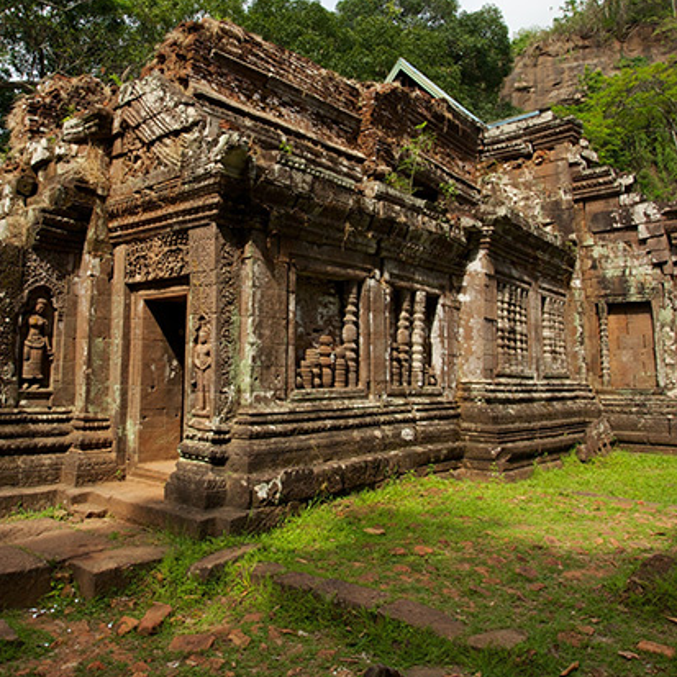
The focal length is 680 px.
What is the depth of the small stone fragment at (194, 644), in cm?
391.9
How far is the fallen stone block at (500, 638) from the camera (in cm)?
352.5
